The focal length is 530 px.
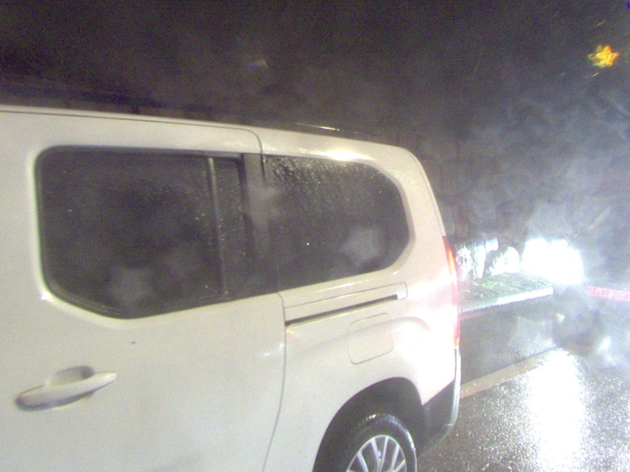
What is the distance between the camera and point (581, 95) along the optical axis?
21.3 meters

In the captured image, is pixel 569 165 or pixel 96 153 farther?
pixel 569 165

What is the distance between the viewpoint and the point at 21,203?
1.37 m

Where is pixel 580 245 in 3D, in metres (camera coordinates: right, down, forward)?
(3.32, 0.11, 6.73)

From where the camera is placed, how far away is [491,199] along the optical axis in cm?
1008

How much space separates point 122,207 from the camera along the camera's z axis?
1.57 m

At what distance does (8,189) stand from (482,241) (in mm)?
9162

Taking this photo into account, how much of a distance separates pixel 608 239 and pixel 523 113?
45.6 feet

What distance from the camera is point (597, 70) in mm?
22444

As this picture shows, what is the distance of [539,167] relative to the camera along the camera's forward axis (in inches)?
452

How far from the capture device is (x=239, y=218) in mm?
1866

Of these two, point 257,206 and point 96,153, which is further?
point 257,206

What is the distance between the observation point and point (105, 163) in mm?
1560

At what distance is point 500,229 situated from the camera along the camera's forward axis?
1034 centimetres

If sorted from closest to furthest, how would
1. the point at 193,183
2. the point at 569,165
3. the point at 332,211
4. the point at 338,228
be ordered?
the point at 193,183, the point at 332,211, the point at 338,228, the point at 569,165

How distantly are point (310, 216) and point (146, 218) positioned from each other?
2.34 feet

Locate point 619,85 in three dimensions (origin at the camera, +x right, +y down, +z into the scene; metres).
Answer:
(12.05, -5.78, 20.93)

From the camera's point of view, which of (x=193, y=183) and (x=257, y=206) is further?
(x=257, y=206)

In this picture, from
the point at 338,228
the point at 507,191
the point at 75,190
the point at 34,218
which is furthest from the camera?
the point at 507,191

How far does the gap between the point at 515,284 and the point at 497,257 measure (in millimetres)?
1148

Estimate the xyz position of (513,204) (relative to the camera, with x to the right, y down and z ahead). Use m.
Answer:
(3.91, -0.60, 10.49)

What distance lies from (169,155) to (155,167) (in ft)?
0.23

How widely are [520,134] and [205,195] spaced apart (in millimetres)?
18976
